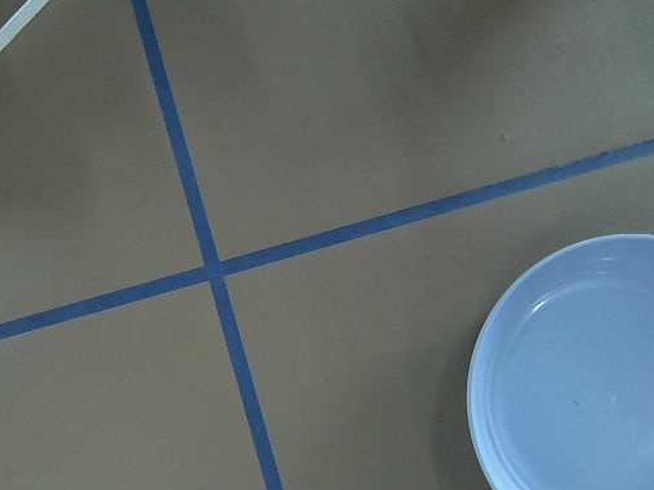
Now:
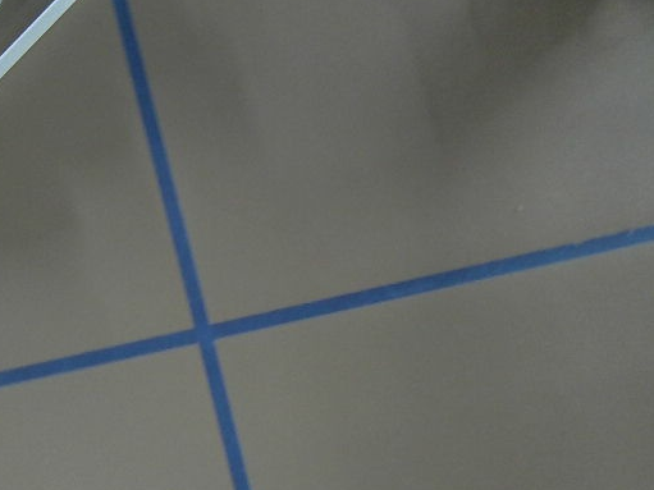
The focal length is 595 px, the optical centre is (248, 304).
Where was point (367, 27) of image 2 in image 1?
out of view
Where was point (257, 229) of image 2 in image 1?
[262, 168]
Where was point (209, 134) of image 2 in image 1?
[212, 82]
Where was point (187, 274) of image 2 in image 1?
[197, 213]
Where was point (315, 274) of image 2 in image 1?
[319, 207]
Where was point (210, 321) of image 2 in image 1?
[220, 259]
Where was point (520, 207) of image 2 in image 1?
[506, 136]
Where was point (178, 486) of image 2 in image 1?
[196, 418]
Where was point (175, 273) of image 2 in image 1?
[185, 212]
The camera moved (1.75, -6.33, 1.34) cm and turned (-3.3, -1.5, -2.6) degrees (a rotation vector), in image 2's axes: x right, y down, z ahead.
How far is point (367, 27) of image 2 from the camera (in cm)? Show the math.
In image 1: out of view, so can't triangulate
Depth by eye ~ 36.1 cm
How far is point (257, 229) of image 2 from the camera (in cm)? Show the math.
In image 1: (262, 168)
Lens distortion: small
With the camera's turn undone = (262, 168) rotated by (3.3, 1.5, 2.6) degrees = (285, 132)
Shift in y = 132 - 229 = -97 px
Pixels from centre = 132 - 304 = -172 px
Depth = (focal length * move down - pixels from centre * move ahead) / shift = (595 * (-6.33) - (-172) * 1.34) / (-97) = (-3766.35 - (-230.48)) / (-97) = -3535.87 / (-97) = 36.5 cm
